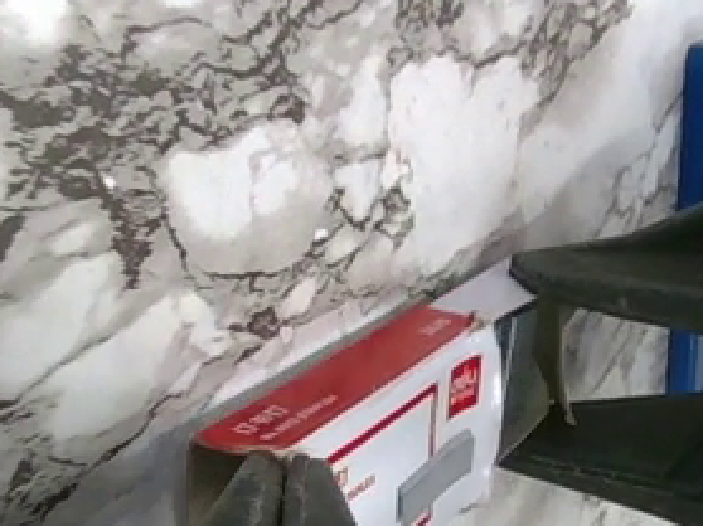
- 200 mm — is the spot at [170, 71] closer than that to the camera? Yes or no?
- yes
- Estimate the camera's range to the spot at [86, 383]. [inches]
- It's roughly 5.4 in from the lens.
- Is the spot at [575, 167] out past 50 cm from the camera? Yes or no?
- no
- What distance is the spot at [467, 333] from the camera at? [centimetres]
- The spot at [467, 333] sits about 19.6 cm away.
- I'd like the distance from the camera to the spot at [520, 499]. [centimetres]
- I'd estimate 27.0 cm.
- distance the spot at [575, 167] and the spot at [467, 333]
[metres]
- It's about 0.094 m.
